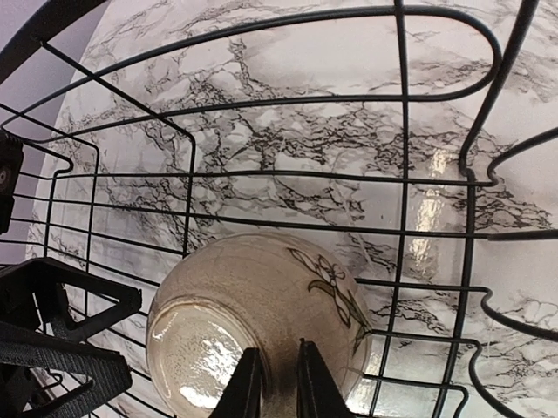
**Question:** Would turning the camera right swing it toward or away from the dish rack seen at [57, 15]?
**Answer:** away from

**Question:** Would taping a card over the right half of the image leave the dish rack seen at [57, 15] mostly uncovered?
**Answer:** yes

